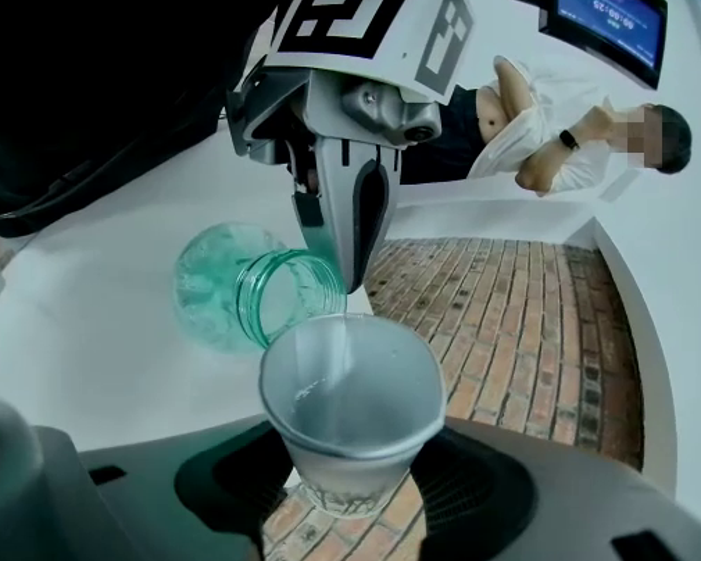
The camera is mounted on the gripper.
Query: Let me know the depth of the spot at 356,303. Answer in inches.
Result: 19.9 in or so.
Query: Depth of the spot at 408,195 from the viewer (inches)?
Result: Around 47.9 in.
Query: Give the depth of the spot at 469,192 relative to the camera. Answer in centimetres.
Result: Somewhere near 97.5 cm.
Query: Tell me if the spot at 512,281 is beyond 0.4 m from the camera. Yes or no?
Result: yes
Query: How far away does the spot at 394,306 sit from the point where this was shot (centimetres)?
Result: Roughly 75.7 cm from the viewpoint.
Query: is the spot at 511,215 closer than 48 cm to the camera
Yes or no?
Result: no
